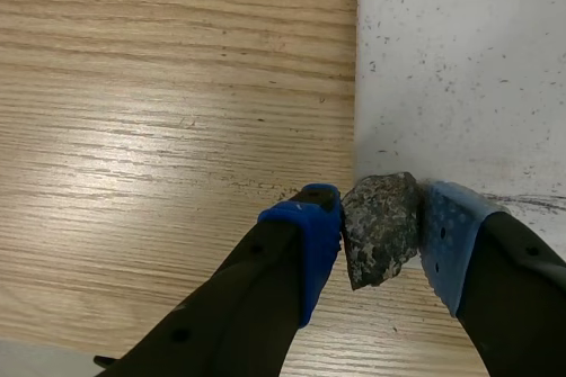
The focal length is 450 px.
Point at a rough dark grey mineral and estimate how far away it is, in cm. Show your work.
Position in the image: (380, 208)
Edge pixels: (382, 176), (382, 281)
Size in pixels = 281 - 176 = 105 px
Real size: about 3.1 cm
Distance = focal length * real size / size in pixels = 450 * 3.1 / 105 = 13.3 cm
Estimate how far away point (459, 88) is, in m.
0.099
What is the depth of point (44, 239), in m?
0.159
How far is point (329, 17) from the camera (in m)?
0.107
